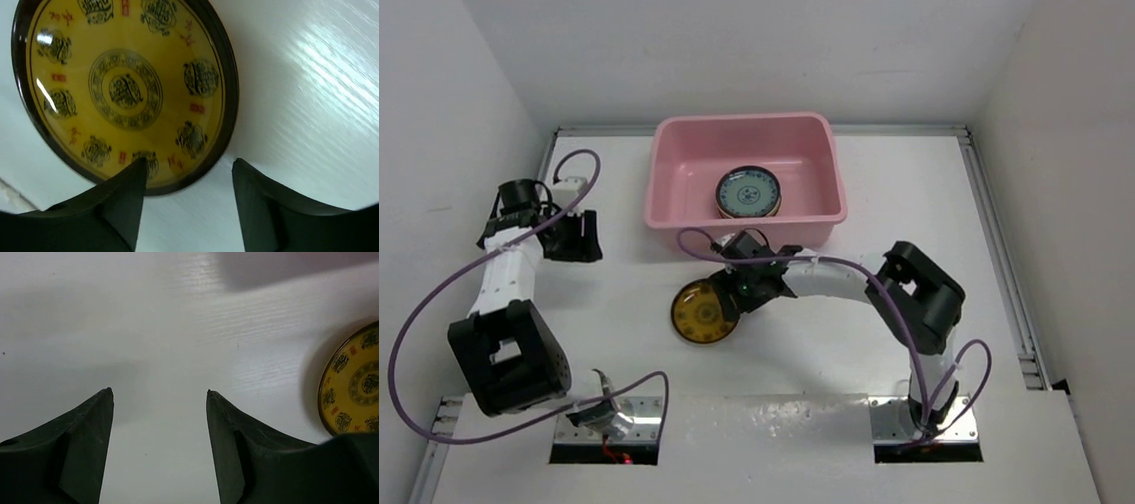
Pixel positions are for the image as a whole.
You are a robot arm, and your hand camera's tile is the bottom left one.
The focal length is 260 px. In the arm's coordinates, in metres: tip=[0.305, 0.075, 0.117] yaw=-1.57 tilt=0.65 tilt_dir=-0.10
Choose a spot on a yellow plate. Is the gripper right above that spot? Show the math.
Yellow plate: pixel (353, 383)
Going straight down, the gripper lands at: (157, 358)
Offset right in the image ≈ 0.218 m
Offset up in the image ≈ -0.034 m
Image right, in the arm's axes = (cos(yaw), sin(yaw)) = (cos(-1.57), sin(-1.57)) = (0.001, -1.000)
Image up, in the arm's axes = (-sin(yaw), cos(yaw)) = (1.000, 0.001)
Move = offset right · image right + offset up · image up = 0.218 · (0.001, -1.000) + (-0.034) · (1.000, 0.001) = (-0.034, -0.218) m
Goal = tip + move = (0.305, 0.075) + (-0.034, -0.218) = (0.271, -0.143) m
Distance to move = √((-0.034)² + (-0.218)²) = 0.221 m
Lined up (within 0.02 m)? 0.221 ≥ 0.02, so no
